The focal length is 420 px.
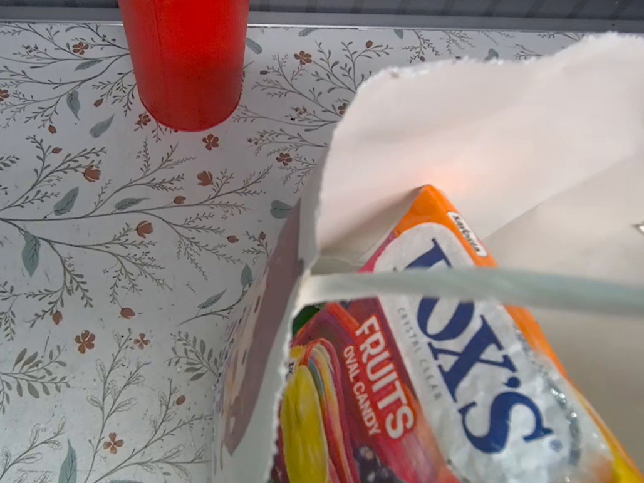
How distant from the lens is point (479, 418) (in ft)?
0.41

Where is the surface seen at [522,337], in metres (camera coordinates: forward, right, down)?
(0.131, 0.056, 0.027)

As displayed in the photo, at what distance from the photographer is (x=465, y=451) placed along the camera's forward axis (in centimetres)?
12.5

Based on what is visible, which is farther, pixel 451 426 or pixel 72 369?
pixel 72 369

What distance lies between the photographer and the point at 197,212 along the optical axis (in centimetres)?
38.0

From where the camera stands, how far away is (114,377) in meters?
0.30

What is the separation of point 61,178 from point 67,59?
13.4 cm

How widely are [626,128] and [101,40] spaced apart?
0.46 meters

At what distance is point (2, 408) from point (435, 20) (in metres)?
0.58

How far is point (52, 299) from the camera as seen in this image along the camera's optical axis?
1.037ft

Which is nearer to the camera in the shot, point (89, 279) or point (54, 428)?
point (54, 428)

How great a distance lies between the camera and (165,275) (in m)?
0.35

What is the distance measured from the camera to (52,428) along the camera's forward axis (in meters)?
0.28

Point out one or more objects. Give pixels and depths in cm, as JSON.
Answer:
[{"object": "red cylindrical cup", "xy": [184, 37], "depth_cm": 32.6}]

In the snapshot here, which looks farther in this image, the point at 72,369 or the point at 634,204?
the point at 72,369

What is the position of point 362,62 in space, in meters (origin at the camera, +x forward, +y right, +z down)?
(0.499, 0.038, -0.181)

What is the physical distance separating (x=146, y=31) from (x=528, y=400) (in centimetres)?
33.8

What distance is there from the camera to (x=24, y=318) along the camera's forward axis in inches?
11.98
